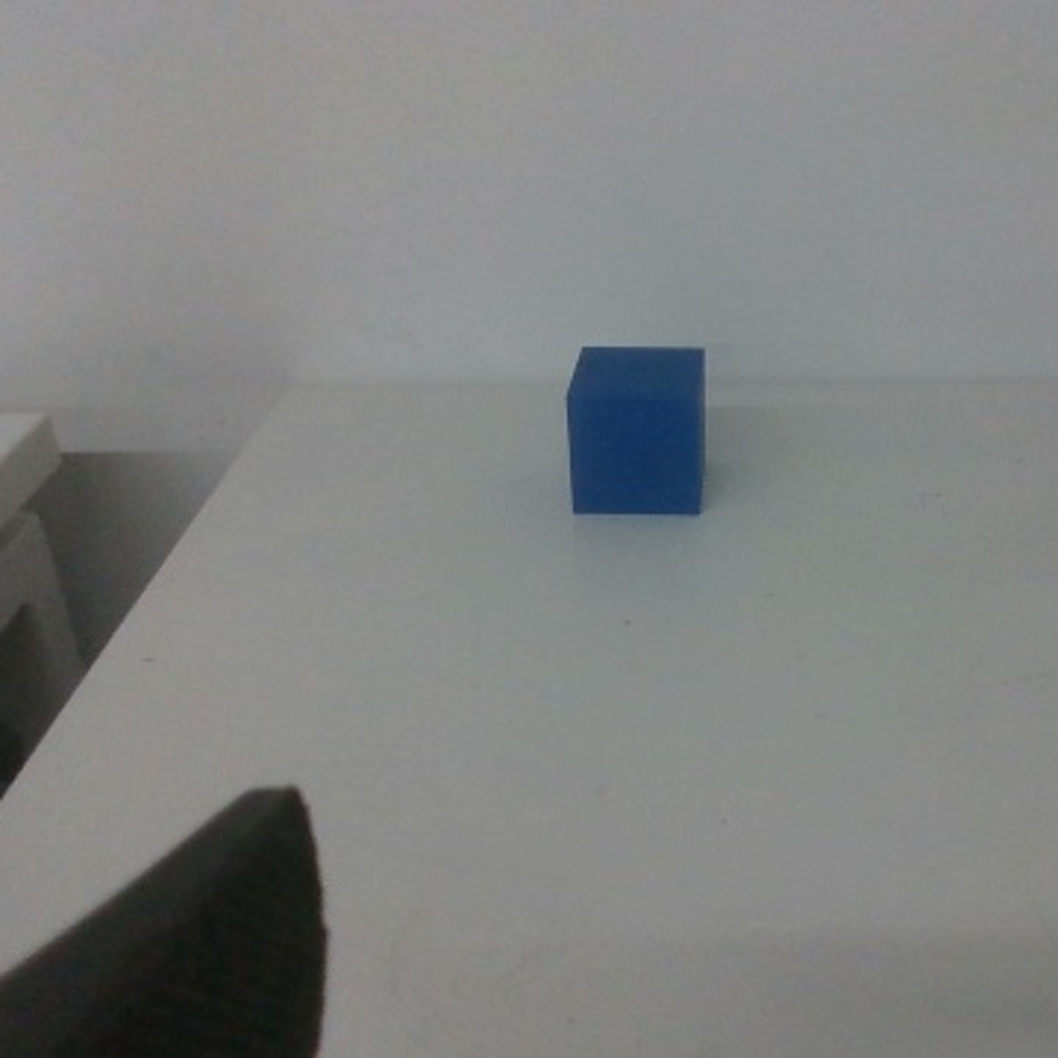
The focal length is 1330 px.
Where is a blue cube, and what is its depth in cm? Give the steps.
Location: (639, 433)
Edges: (636, 348), (636, 512)
Size in the image = 512 - 348 = 164 px
Actual size ≈ 6.8 cm
Depth = focal length × actual size / size in the image = 1330 × 6.8 / 164 = 55.1 cm
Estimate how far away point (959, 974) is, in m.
0.325
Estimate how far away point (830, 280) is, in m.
0.629
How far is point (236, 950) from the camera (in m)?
0.098
